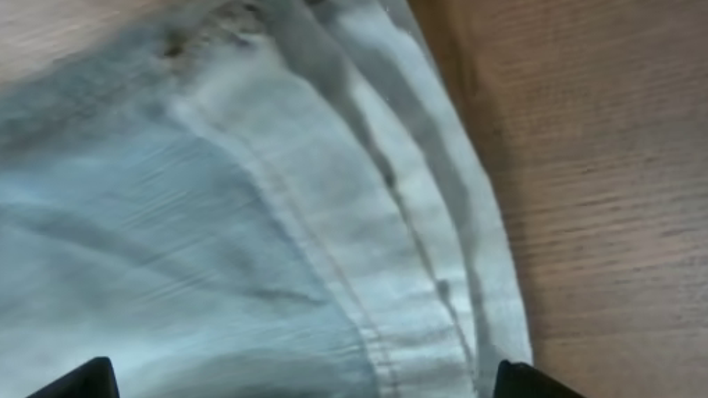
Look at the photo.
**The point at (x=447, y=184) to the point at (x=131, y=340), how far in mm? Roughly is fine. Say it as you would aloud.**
One hundred forty-nine millimetres

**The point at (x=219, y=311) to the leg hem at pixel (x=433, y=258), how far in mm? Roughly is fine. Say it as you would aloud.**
Eighty-eight millimetres

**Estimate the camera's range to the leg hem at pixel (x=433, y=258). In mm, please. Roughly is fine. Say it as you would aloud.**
One hundred fifty-eight millimetres

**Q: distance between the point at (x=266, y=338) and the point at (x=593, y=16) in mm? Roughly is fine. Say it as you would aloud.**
One hundred fifty-five millimetres

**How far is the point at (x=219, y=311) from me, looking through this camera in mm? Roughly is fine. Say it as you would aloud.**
One hundred seventy-seven millimetres

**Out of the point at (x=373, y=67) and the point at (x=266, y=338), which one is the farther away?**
The point at (x=266, y=338)

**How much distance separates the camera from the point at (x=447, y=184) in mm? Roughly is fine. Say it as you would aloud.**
One hundred forty-eight millimetres

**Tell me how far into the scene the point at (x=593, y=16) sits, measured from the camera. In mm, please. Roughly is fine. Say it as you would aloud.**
One hundred twenty-six millimetres

